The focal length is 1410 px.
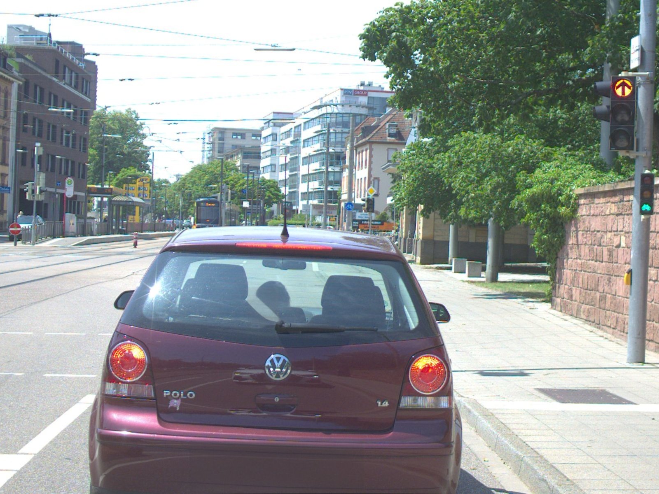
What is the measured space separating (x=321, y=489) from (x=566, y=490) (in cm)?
243

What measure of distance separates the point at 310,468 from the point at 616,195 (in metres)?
15.4

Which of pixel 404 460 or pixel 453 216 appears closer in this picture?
pixel 404 460

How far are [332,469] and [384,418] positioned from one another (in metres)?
0.29

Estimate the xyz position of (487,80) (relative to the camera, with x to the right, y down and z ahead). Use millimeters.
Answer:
(3238, -3390, 28979)

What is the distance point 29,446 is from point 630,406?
517 centimetres

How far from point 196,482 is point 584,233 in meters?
17.5

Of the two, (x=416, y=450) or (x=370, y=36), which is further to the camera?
(x=370, y=36)

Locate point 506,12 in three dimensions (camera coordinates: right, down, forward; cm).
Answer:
(369, -484, 2932)

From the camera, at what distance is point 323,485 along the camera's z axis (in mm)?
5681

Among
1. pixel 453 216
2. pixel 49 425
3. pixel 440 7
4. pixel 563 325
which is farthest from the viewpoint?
pixel 453 216

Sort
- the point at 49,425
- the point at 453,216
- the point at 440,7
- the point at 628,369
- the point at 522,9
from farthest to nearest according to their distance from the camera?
the point at 453,216 > the point at 440,7 > the point at 522,9 > the point at 628,369 > the point at 49,425

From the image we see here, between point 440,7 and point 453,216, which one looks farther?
point 453,216

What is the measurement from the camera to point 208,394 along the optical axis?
5.76 metres

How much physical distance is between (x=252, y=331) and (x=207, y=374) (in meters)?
1.24

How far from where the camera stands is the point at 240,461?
5698 mm

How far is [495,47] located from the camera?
88.4 feet

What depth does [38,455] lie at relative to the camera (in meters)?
8.74

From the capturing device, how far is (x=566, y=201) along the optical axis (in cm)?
2299

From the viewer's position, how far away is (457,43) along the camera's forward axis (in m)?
26.2

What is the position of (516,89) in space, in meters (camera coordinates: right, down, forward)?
(4.00, -3.34, 30.19)

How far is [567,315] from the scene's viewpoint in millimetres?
22638

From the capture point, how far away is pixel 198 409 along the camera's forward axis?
18.9 ft
